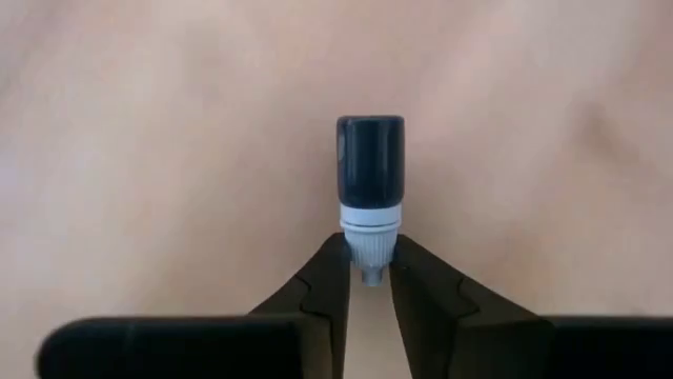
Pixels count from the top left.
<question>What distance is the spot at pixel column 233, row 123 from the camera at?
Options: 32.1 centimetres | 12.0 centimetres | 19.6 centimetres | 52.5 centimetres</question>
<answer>12.0 centimetres</answer>
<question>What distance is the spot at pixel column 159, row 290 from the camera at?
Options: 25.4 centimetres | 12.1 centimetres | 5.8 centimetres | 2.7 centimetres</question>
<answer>12.1 centimetres</answer>
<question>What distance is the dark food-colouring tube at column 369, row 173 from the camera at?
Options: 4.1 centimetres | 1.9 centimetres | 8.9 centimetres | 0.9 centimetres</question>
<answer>8.9 centimetres</answer>
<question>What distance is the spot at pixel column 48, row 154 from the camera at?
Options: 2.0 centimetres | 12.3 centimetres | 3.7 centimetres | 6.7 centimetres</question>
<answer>12.3 centimetres</answer>
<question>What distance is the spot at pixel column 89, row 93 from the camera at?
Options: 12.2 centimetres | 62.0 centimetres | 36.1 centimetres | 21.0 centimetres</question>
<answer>12.2 centimetres</answer>
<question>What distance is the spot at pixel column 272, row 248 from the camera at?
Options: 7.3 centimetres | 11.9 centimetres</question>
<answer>11.9 centimetres</answer>
